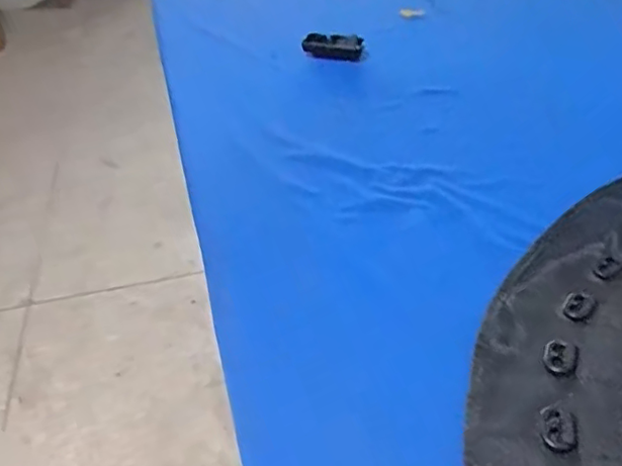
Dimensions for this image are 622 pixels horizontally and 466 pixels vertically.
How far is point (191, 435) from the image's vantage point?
133.9 cm

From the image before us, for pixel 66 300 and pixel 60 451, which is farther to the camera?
pixel 66 300

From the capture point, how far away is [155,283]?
1747mm

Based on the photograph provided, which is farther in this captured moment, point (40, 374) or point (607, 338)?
point (40, 374)

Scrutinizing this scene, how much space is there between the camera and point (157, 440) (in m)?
1.358

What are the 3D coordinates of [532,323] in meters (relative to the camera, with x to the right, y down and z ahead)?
(0.216, 0.089, 0.572)

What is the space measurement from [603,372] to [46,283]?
1.574 meters

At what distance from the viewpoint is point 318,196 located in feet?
2.607

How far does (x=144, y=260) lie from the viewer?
192.7cm

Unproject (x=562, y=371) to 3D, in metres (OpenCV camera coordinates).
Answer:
(0.225, 0.124, 0.523)

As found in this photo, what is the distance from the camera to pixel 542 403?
1.639 ft

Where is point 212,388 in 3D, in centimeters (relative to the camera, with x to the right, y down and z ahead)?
(-23.0, 36.8, 146.3)

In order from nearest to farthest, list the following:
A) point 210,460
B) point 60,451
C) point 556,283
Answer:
1. point 556,283
2. point 210,460
3. point 60,451

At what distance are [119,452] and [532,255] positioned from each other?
1.075 m

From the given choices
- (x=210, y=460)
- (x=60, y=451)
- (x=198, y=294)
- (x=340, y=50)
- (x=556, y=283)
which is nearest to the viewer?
(x=556, y=283)

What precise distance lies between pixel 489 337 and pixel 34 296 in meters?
1.481

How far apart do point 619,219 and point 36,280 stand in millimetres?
1568

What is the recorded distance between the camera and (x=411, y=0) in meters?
1.344

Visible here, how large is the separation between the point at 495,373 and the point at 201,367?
3.557 feet

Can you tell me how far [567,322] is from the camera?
1.874ft

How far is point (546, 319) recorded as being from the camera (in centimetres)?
57.5

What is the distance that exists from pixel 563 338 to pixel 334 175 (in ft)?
1.241

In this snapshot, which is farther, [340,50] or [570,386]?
[340,50]
